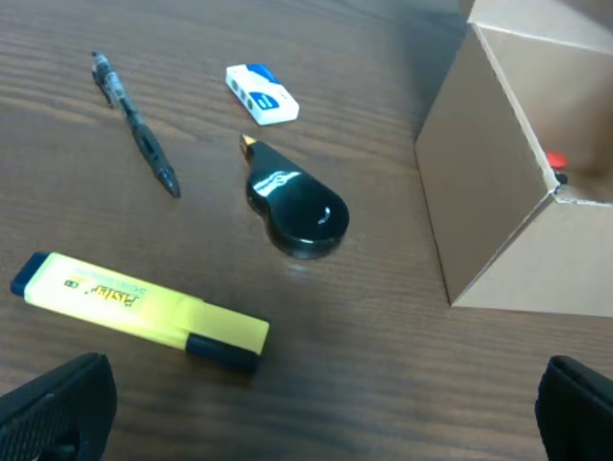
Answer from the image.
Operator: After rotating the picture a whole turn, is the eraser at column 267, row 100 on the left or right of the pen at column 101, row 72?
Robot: Right
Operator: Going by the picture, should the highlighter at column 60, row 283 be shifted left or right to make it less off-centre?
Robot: Right
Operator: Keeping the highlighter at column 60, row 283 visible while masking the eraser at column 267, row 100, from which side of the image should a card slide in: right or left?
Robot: Right
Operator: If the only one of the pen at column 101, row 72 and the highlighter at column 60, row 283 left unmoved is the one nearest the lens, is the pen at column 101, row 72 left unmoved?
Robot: No
